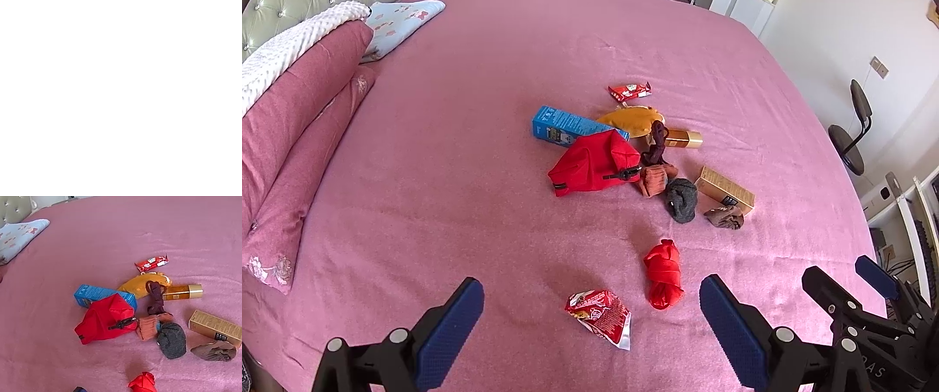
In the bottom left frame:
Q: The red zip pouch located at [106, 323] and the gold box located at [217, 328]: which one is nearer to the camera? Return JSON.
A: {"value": "gold box"}
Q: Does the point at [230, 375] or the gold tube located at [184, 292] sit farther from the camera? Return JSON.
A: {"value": "gold tube located at [184, 292]"}
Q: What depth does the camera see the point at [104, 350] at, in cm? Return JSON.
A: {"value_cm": 43.8}
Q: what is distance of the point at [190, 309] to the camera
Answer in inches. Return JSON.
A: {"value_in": 18.3}
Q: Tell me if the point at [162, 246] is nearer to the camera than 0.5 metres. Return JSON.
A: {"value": false}
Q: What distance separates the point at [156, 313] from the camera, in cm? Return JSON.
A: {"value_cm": 45.4}
